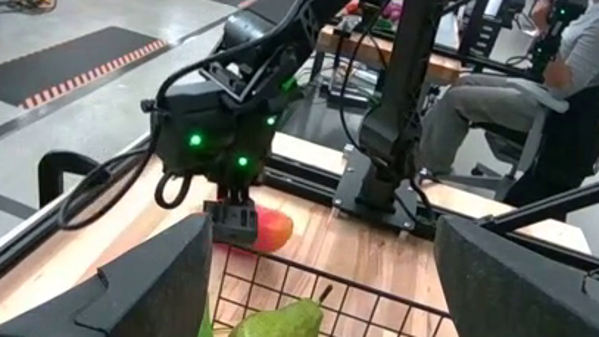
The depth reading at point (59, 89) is 2.6 metres.
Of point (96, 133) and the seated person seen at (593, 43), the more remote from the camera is point (96, 133).
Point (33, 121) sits 2.3 metres from the camera.
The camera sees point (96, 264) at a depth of 0.5 metres.
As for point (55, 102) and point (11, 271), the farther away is point (55, 102).
